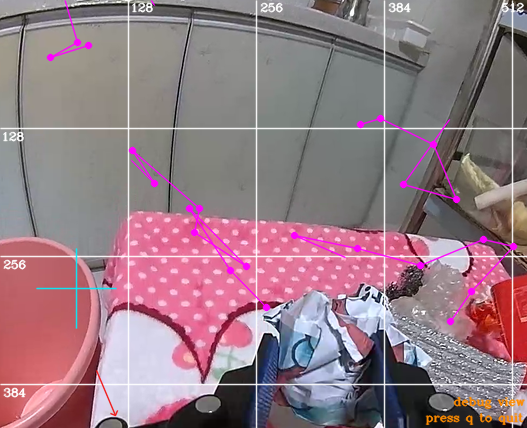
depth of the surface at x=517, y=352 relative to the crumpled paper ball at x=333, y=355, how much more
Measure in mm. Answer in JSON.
{"value_mm": 79}

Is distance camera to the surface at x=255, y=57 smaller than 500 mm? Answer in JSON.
{"value": false}

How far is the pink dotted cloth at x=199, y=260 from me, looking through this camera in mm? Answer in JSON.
{"value_mm": 322}

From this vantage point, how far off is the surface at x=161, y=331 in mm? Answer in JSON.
{"value_mm": 242}

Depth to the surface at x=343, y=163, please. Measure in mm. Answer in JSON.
{"value_mm": 1087}

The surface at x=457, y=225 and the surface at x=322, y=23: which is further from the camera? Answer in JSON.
{"value": "surface at x=322, y=23"}

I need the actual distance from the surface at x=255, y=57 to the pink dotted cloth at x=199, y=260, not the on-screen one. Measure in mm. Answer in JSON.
{"value_mm": 626}

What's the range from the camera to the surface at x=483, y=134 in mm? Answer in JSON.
{"value_mm": 475}

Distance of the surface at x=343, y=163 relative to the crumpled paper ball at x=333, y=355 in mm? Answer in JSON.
{"value_mm": 1037}

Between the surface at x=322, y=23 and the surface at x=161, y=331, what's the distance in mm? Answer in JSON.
{"value_mm": 827}

